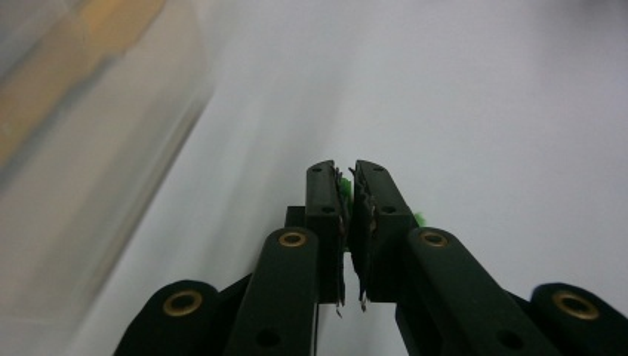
What distance separates the surface at <98, 211> from the surface at <378, 97>? (Unit: inches) Tell me briefly.
Answer:
Roughly 5.5 in in a straight line.
How far would I have to move to get from the surface at <215, 117> to the surface at <605, 129> in a straight line? (Unit: inches) Answer in a sentence.
Answer:
They're about 7.6 in apart.
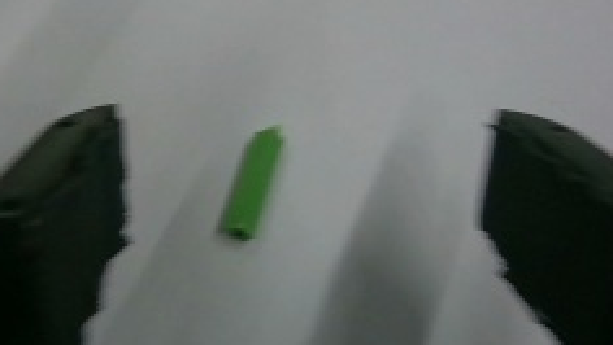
What distance separates the surface at <375, 333> from the surface at <68, 19>? (Unit: inches) Tell me briefly.
Answer:
Roughly 4.0 in in a straight line.
How far would I have to move to get from the surface at <531, 263> to the surface at <1, 312> in a straight line? (Unit: inches) Answer in a sentence.
Answer:
They're about 2.8 in apart.
